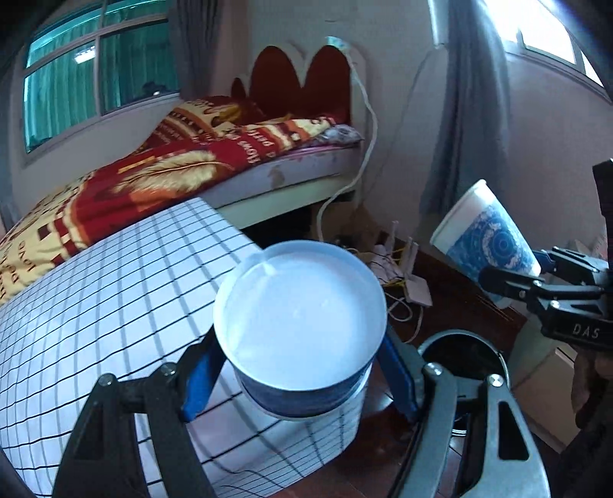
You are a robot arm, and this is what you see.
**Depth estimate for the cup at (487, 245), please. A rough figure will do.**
I'd estimate 12 centimetres.

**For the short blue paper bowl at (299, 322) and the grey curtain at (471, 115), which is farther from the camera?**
the grey curtain

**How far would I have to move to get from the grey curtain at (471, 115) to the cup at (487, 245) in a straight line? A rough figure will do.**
Straight line: 58 centimetres.

